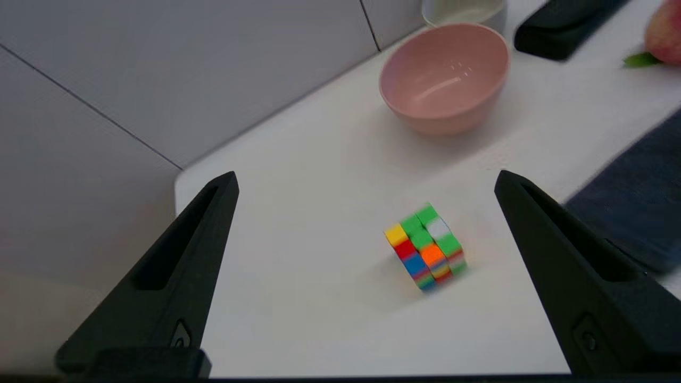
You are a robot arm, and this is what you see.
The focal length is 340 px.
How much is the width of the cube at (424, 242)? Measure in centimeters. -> 5.4 cm.
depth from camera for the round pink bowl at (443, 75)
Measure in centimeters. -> 45.3 cm.
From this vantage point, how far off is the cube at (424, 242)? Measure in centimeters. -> 32.2 cm.
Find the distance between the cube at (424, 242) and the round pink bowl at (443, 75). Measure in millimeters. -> 249 mm.
